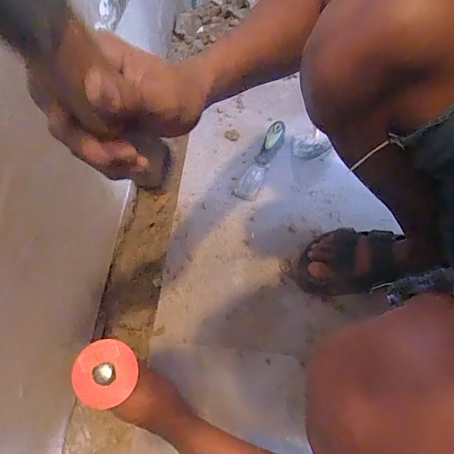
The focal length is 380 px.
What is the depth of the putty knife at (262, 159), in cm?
77.0
